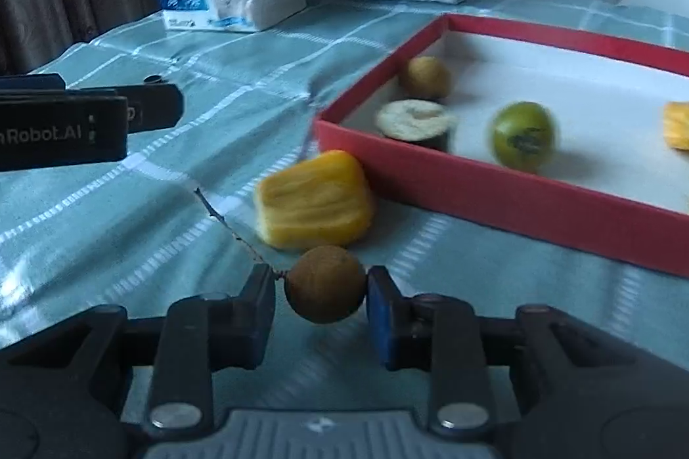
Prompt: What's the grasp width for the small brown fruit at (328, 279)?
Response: 2.1 cm.

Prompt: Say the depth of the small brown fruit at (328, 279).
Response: 12.7 cm.

